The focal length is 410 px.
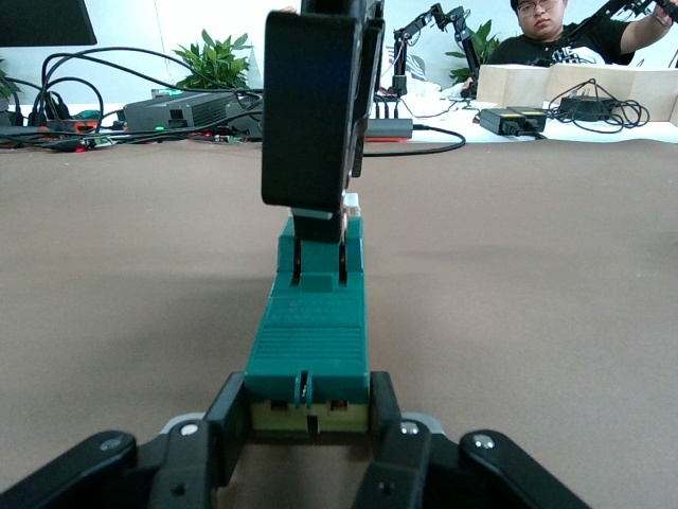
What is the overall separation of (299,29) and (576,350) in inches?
7.07

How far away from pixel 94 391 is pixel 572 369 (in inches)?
8.16

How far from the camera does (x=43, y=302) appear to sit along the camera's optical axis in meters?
0.238

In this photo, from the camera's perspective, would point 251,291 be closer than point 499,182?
Yes

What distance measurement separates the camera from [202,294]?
9.57 inches

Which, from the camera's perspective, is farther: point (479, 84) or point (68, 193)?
point (479, 84)

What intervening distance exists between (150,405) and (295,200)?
0.103 meters

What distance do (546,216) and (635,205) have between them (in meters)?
0.094

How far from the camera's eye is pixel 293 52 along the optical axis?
12.9 cm

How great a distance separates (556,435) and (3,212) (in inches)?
18.43

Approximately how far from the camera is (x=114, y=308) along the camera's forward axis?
0.761 feet

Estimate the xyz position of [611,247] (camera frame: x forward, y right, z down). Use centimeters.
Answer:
(28.6, 19.0, -0.8)

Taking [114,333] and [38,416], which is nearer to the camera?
[38,416]

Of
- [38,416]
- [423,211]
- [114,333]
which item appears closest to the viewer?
[38,416]

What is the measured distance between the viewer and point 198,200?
39.6 cm

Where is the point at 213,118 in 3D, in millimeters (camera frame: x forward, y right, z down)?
(724, -228, -249)

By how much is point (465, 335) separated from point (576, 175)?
1.119 feet

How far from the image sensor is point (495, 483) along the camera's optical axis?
0.314ft

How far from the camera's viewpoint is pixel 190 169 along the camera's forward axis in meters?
0.504

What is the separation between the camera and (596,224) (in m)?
0.324

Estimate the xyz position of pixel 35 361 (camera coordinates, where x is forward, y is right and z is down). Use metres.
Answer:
(0.192, -0.145, 0.048)

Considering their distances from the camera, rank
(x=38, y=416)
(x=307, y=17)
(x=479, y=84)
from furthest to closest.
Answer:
(x=479, y=84)
(x=38, y=416)
(x=307, y=17)

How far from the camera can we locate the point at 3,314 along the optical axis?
22.7 centimetres
